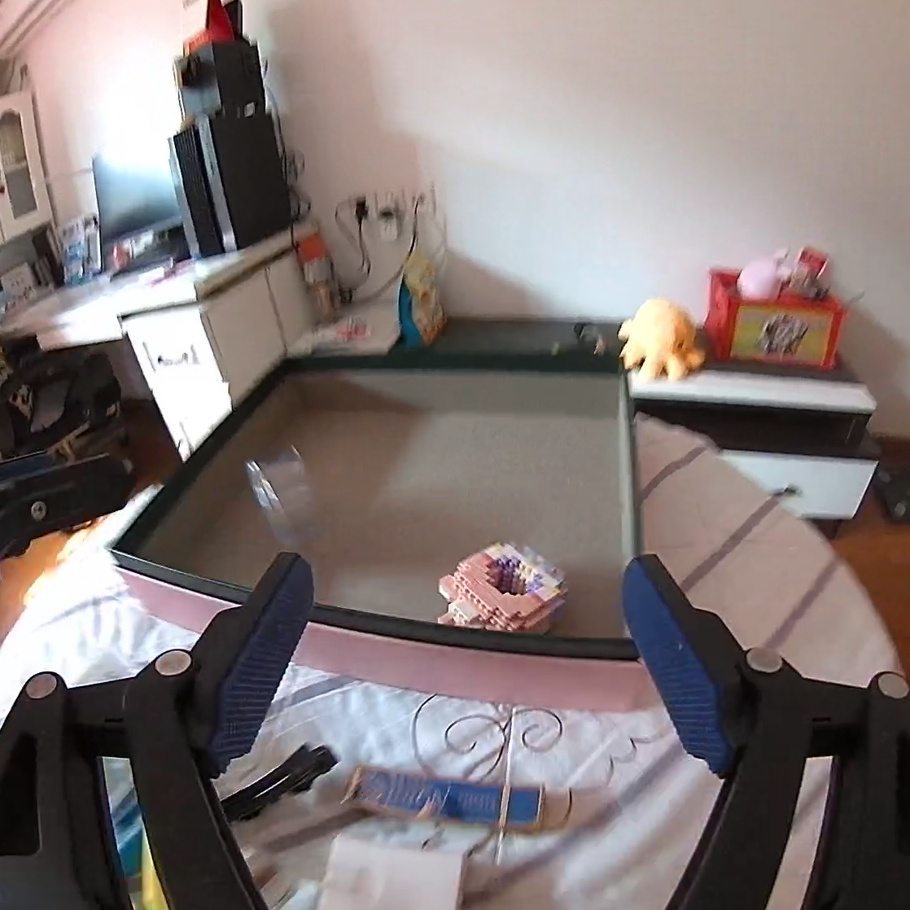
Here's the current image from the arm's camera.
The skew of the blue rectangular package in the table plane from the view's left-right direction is 10°.
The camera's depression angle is 37°.
